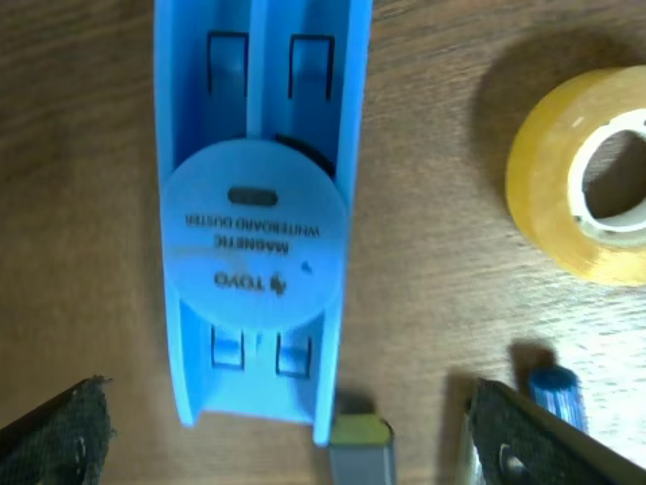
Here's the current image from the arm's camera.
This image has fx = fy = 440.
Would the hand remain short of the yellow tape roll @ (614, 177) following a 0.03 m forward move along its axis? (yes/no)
Yes.
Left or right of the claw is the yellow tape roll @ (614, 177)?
right
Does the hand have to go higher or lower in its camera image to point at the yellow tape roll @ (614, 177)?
up
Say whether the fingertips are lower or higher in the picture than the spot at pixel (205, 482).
Higher.
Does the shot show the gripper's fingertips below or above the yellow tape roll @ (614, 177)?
Below.
